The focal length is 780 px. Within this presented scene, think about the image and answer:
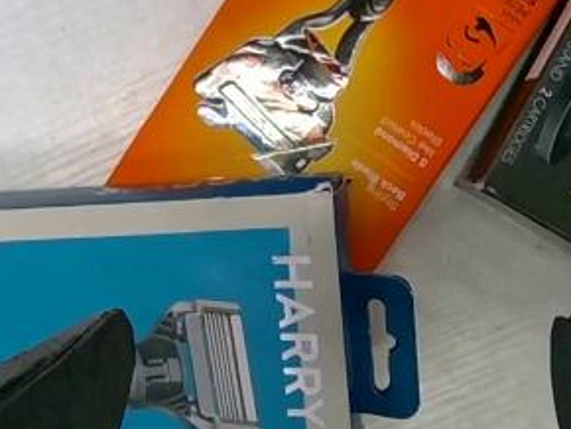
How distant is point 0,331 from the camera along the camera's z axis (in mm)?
269

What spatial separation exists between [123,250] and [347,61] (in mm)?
102

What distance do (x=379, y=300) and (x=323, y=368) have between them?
3.0 cm

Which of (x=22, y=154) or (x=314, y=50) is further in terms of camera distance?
(x=22, y=154)

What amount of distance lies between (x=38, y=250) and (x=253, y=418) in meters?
0.09

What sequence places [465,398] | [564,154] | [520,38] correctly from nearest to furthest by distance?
[564,154]
[520,38]
[465,398]

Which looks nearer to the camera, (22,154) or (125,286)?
(125,286)

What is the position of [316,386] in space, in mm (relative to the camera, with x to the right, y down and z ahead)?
(10, 56, 250)

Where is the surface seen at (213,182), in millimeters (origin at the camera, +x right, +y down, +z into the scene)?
(-24, -11, 274)

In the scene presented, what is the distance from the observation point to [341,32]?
0.913 ft

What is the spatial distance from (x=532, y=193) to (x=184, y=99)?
0.13 meters

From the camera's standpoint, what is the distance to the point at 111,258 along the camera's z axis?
256 millimetres

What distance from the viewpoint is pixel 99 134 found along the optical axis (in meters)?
0.31

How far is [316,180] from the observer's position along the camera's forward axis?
0.24 metres

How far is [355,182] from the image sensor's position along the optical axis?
0.28 m

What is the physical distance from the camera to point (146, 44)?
1.015ft

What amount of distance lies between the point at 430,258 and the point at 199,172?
3.77 inches

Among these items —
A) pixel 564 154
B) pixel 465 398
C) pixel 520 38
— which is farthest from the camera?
pixel 465 398

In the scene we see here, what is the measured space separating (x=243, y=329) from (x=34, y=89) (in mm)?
135

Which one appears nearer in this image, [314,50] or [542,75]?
[542,75]

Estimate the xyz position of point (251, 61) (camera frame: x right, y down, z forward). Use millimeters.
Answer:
(-12, -54, 282)

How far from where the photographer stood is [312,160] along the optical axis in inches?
11.10

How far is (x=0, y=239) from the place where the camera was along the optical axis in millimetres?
261
